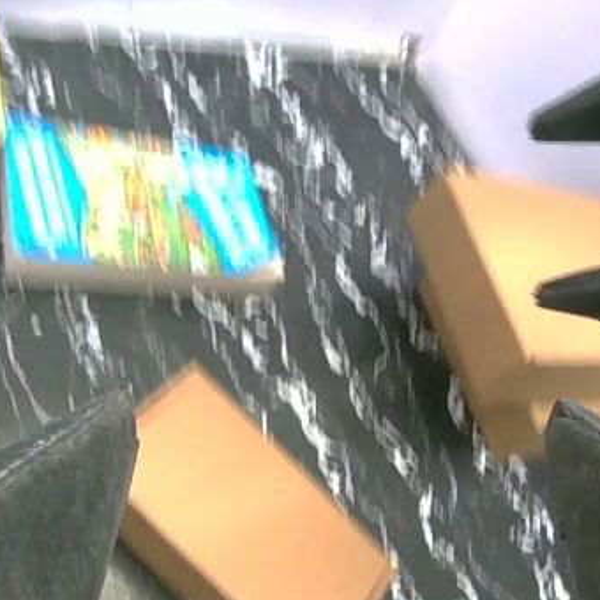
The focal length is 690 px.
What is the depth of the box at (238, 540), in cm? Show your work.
Actual size ≈ 10.1 cm
Edge pixels: (183, 598), (305, 473)
Size in the image = √((305 - 183)² + (598 - 473)²) = 175 px
Depth = focal length · actual size / size in the image = 690 · 10.1 / 175 = 39.8 cm
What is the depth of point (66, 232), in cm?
46.8
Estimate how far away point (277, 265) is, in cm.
54.8
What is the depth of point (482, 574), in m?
0.532
